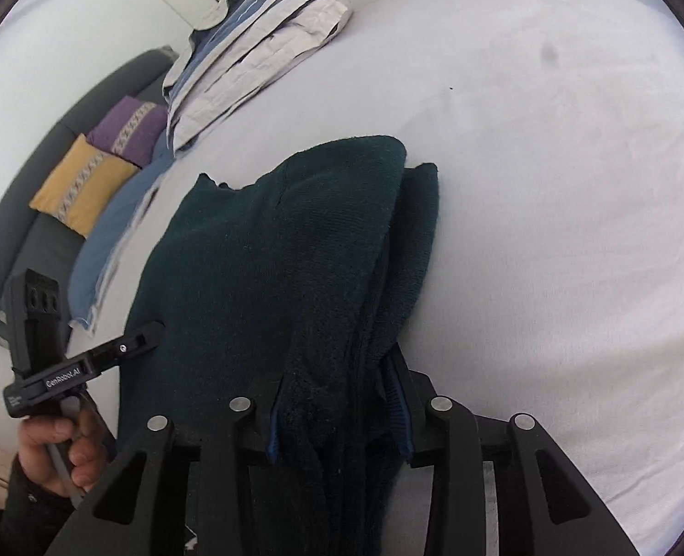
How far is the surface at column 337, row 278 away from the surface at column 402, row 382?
roughly 4.5 centimeters
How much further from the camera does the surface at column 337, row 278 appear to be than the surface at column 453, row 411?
3.8 centimeters, approximately.
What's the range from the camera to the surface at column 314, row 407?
The camera is 8.2 centimeters from the surface at column 314, row 407.
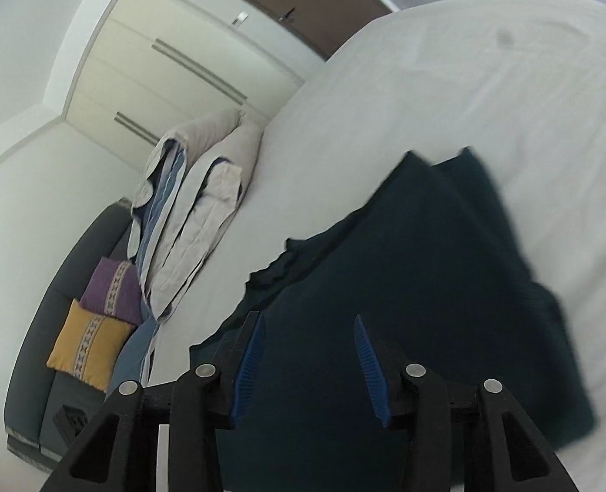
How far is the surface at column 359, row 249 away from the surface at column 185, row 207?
roughly 65.9 centimeters
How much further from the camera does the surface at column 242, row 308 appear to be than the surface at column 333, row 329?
17.5 centimeters, approximately.
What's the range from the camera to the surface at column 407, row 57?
The camera is 42.3 centimeters from the surface at column 407, row 57.
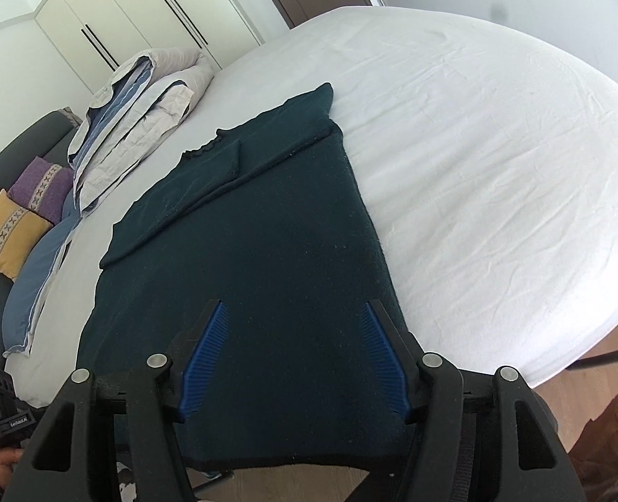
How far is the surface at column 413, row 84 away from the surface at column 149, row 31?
roughly 263.3 centimeters
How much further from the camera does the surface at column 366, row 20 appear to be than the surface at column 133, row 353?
39.3 centimeters, approximately.
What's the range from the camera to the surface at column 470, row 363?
The camera is 13.4 centimeters from the surface at column 470, row 363.
